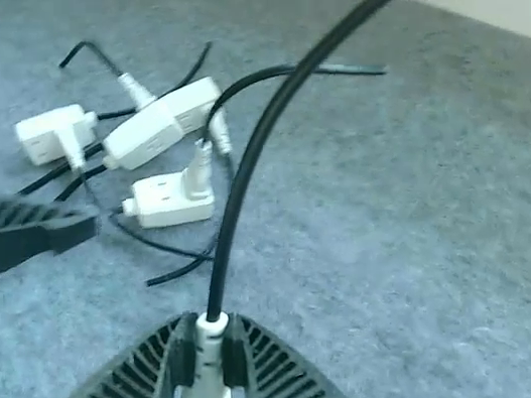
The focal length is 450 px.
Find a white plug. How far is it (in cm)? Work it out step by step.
Location: (173, 199)
Endpoints: (132, 186), (210, 181)
Apparent span = √((210 − 132)² + (186 − 181)²) = 78 px
Actual span ≈ 5.2 cm
Depth = focal length × actual span / apparent span = 450 × 5.2 / 78 = 30.0 cm
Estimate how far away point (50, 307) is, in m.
0.284
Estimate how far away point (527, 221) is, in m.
0.283
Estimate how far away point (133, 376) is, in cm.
10.1
